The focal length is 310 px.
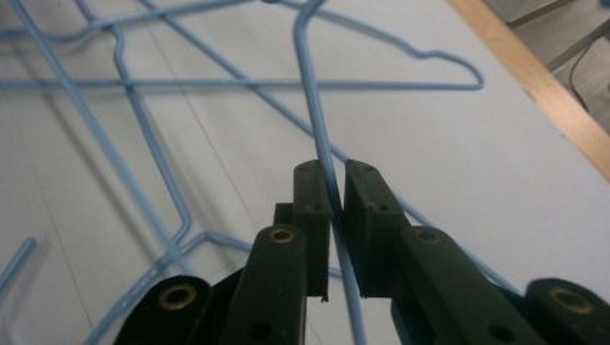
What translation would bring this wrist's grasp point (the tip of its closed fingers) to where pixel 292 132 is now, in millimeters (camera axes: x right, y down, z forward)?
(-17, -34, 108)

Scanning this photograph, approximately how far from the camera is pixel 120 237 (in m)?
0.166

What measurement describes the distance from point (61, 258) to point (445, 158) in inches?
10.10

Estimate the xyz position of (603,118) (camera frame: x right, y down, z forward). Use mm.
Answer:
(1410, -252, 1466)

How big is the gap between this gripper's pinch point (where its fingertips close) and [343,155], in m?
0.114

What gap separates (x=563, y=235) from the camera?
246 mm

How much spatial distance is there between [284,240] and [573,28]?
94.78 inches

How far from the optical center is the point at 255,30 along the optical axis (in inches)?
9.84

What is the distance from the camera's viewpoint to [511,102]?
296 mm

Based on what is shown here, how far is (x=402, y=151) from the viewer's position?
23.9 cm

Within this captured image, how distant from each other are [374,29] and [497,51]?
0.177 metres

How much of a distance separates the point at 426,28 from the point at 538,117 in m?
0.138

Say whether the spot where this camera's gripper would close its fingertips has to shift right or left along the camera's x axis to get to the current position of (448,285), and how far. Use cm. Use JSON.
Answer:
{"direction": "right", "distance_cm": 1.7}

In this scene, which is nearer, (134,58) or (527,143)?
(134,58)

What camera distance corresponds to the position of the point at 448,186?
0.237 m

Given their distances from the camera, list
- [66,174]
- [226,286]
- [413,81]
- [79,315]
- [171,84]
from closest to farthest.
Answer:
1. [226,286]
2. [79,315]
3. [66,174]
4. [171,84]
5. [413,81]

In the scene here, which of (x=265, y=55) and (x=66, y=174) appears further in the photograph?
(x=265, y=55)

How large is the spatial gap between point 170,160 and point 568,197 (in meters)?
0.318

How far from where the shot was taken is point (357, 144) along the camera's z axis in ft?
0.758

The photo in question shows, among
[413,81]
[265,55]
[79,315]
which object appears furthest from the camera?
[413,81]

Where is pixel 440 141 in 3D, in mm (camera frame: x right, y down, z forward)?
(111, -25, 253)

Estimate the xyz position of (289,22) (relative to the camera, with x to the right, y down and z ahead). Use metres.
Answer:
(-0.012, -0.127, 0.263)

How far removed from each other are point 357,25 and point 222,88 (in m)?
0.145

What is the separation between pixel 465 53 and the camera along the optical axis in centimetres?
30.9

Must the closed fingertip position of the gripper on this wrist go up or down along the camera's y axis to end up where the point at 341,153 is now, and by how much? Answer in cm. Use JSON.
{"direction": "up", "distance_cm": 2.0}

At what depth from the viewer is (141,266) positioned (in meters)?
0.163
